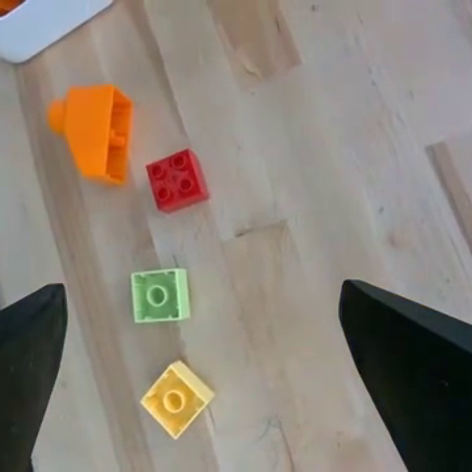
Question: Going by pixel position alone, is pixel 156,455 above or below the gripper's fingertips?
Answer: Below.

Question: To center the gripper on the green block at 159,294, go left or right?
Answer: Left.

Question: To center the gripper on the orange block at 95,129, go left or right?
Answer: Left.

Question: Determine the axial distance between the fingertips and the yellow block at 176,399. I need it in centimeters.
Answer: 11.3 cm.

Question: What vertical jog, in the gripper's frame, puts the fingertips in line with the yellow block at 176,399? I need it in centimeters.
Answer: 13.1 cm down.

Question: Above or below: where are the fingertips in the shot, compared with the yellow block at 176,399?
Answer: Above.

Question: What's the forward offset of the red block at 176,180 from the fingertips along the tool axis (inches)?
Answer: 6.9 in.

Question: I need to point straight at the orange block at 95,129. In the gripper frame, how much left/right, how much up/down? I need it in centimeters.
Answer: 6.3 cm left, then 2.0 cm up.

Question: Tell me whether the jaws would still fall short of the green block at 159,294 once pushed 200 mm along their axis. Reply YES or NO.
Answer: NO.

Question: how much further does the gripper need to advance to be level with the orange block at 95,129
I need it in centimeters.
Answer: 19.7 cm.

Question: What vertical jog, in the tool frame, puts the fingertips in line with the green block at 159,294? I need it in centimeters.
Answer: 7.7 cm down.

